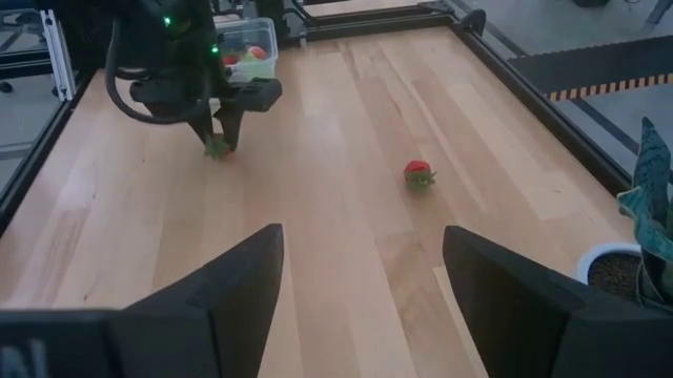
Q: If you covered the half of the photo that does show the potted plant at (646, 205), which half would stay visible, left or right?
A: Left.
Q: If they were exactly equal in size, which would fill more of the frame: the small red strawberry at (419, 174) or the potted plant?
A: The potted plant.
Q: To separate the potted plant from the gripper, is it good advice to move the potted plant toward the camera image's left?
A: No.
